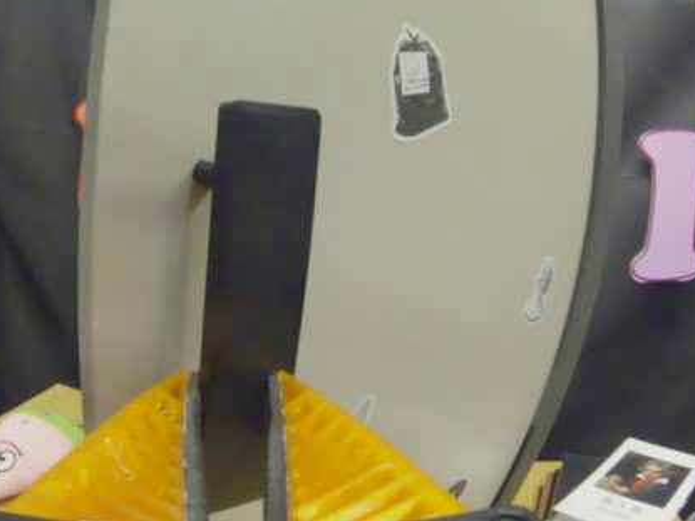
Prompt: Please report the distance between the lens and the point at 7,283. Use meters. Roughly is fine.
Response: 0.87

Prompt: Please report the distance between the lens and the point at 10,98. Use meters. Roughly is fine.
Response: 0.76

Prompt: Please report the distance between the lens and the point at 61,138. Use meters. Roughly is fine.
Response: 0.82

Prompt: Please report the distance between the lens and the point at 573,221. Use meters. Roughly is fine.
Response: 0.34

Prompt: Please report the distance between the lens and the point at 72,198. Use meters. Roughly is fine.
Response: 0.85

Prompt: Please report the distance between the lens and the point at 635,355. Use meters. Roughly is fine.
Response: 0.94

